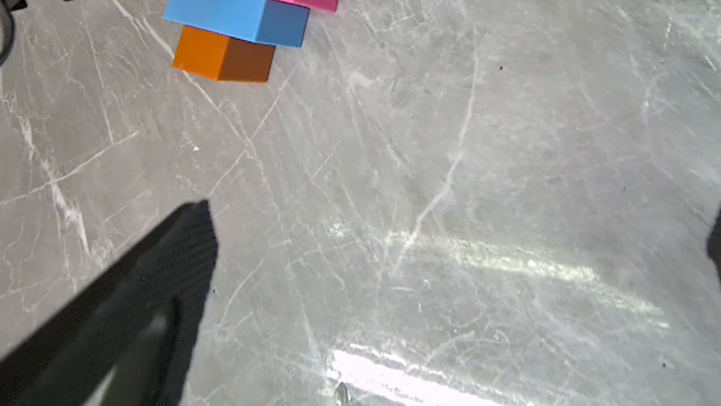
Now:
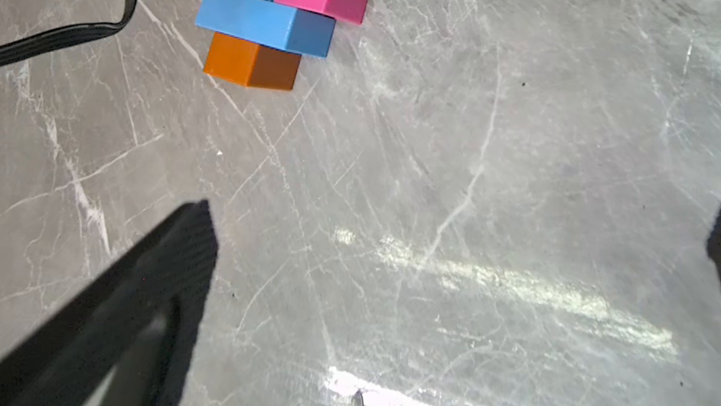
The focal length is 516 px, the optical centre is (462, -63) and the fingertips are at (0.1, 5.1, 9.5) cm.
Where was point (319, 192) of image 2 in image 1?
[297, 185]
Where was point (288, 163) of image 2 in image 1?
[265, 156]
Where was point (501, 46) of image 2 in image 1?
[478, 29]
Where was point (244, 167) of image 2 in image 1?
[221, 162]
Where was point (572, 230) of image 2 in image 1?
[553, 214]
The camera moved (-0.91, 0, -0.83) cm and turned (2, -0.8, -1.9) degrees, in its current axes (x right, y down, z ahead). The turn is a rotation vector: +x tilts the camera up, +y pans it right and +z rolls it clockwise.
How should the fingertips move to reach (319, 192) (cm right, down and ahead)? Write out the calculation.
In image 1: (297, 185)
Lens distortion: small
Without the rotation = (297, 185) rotated by (-2, 0.8, 1.9) degrees = (294, 201)
Shift in x = 294 - 319 = -25 px
Pixels from centre = 294 - 462 = -168 px
Depth = (focal length * move right - pixels from centre * move ahead) / shift = (516 * (-0.91) - (-168) * (-0.83)) / (-25) = (-469.56 - 139.44) / (-25) = -609 / (-25) = 24.4 cm
Right of the camera ≈ -6.8 cm
Down from the camera ≈ 11.3 cm
Offset = (right, down, depth) - fingertips = (-6.8, 11.3, 24.4) - (0.1, 5.1, 9.5) = (-6.9, 6.2, 14.9) cm
Between the fingers? no
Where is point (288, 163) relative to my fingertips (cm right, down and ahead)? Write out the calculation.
In image 1: (265, 156)
Lens distortion: small
Without the rotation = (265, 156) rotated by (-2, 0.8, 1.9) degrees = (263, 170)
Shift in x = 263 - 288 = -25 px
Pixels from centre = 263 - 462 = -199 px
Depth = (focal length * move right - pixels from centre * move ahead) / shift = (516 * (-0.91) - (-199) * (-0.83)) / (-25) = (-469.56 - 165.17) / (-25) = -634.73 / (-25) = 25.4 cm
Right of the camera ≈ -8.6 cm
Down from the camera ≈ 10.4 cm
Offset = (right, down, depth) - fingertips = (-8.6, 10.4, 25.4) - (0.1, 5.1, 9.5) = (-8.7, 5.3, 15.9) cm
Between the fingers? no
